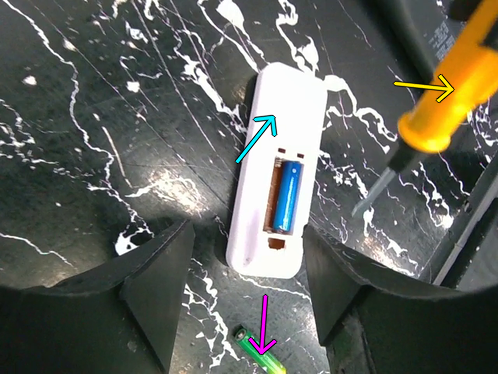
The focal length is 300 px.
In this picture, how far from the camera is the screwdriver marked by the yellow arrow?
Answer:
approximately 9 cm
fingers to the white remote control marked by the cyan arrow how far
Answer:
approximately 8 cm
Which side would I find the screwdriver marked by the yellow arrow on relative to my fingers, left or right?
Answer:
right
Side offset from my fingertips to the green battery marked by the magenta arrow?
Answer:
1 cm to the right
